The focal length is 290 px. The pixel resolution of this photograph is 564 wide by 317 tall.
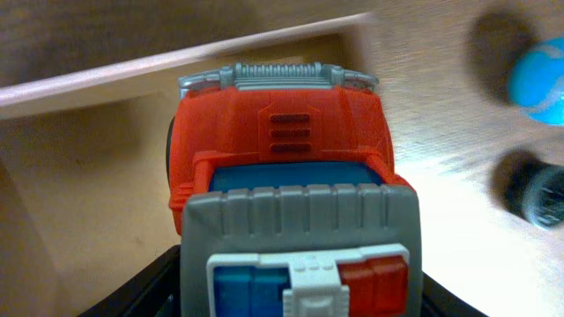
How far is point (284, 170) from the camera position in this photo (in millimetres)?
72

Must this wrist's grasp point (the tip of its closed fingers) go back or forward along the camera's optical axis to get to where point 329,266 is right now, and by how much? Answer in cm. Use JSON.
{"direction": "back", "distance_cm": 3.8}

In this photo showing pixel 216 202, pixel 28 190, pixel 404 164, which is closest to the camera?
pixel 216 202

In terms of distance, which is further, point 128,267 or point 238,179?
point 128,267

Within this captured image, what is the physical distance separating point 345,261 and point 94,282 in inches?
7.96

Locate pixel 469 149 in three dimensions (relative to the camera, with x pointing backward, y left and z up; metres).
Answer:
(-0.226, -0.148, 0.008)

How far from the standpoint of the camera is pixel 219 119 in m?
0.074

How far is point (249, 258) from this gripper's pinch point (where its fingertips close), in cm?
3.9

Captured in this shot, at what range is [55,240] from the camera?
181 mm

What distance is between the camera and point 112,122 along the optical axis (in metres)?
0.174

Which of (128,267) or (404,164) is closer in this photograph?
(128,267)

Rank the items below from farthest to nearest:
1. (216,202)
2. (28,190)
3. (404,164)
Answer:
(404,164)
(28,190)
(216,202)

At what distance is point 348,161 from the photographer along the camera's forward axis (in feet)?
0.245

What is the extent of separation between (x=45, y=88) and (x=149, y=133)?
0.061m

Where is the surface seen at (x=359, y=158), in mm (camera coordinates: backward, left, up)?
(-75, -20, 0)

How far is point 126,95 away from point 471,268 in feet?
1.003

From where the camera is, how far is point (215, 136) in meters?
0.074

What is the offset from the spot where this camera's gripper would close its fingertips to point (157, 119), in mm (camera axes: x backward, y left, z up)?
(-83, 78, 59)

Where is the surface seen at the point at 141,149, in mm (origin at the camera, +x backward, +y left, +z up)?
(-180, 90, 6)

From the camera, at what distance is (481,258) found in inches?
9.90

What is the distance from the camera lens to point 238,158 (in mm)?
73

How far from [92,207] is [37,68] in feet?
0.286

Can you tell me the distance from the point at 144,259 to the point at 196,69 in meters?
0.132

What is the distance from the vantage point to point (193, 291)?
0.062 metres

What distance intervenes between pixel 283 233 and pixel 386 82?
174 mm

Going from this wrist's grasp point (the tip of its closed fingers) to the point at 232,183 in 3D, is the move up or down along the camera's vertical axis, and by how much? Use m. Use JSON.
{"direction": "up", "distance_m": 0.028}

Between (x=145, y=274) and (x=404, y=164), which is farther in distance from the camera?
(x=404, y=164)
